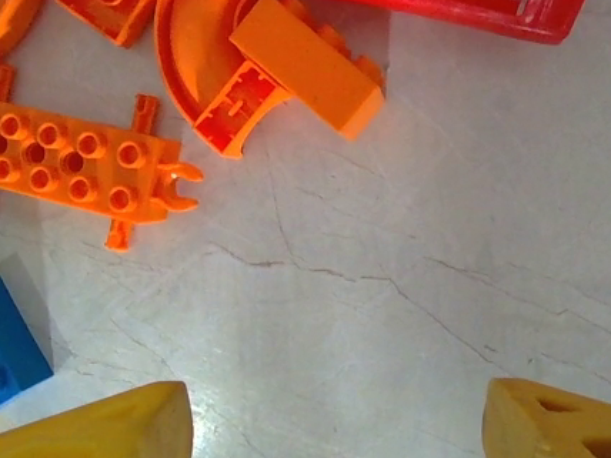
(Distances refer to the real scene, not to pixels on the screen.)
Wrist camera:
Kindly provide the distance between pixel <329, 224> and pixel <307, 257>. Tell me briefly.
1.5 centimetres

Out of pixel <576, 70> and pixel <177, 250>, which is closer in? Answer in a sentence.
Pixel <576, 70> is nearer.

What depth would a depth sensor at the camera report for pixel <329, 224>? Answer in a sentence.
The camera is 20.6 centimetres from pixel <329, 224>.

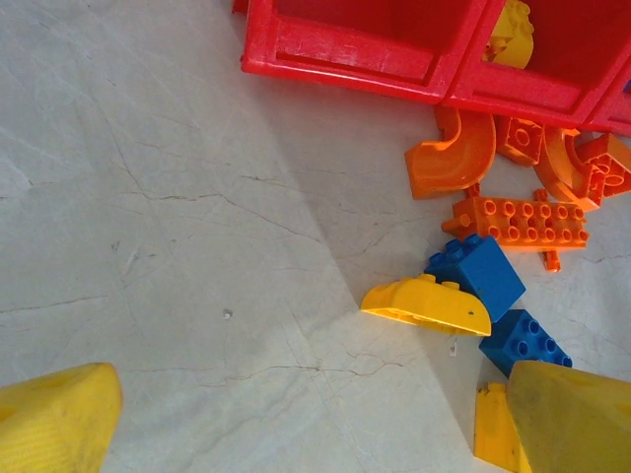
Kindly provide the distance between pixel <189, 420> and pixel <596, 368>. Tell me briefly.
27.6 centimetres

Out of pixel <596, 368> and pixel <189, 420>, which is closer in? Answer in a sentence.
Pixel <189, 420> is nearer.

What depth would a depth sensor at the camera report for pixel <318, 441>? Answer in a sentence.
The camera is 19.2 centimetres from pixel <318, 441>.

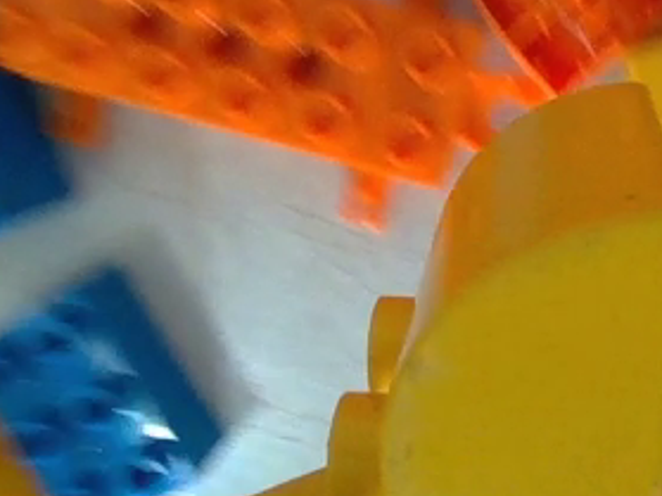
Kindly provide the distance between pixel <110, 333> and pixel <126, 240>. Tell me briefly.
2.3 centimetres

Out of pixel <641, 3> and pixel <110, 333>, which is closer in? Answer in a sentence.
Pixel <641, 3> is nearer.

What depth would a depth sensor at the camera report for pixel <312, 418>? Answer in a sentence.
The camera is 21.4 centimetres from pixel <312, 418>.

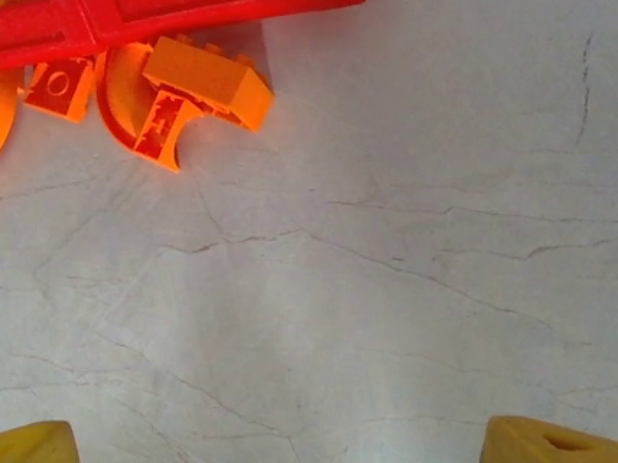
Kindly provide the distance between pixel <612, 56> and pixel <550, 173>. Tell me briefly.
5.1 centimetres

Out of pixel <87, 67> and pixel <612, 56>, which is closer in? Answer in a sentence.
Pixel <612, 56> is nearer.

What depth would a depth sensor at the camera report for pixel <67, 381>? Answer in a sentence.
The camera is 26.2 centimetres from pixel <67, 381>.

